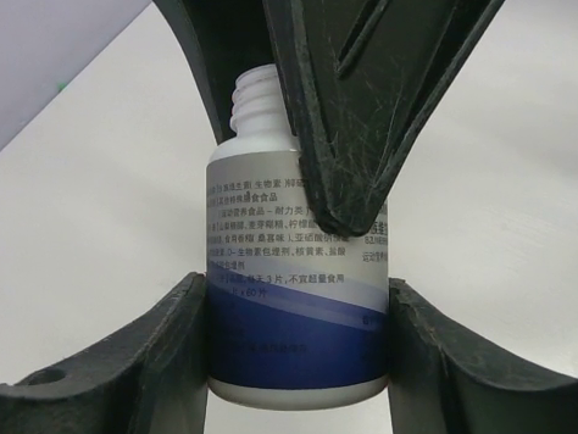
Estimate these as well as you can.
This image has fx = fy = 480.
> Range to the spot at pixel <503, 305> (cm)?
~42.1 centimeters
> I want the one farther from the camera, the spot at pixel <378, 300> or the spot at pixel <42, 235>.
the spot at pixel <42, 235>
> What's the distance from my viewpoint to the spot at pixel <393, 391> (cm)?
~8.2 centimeters
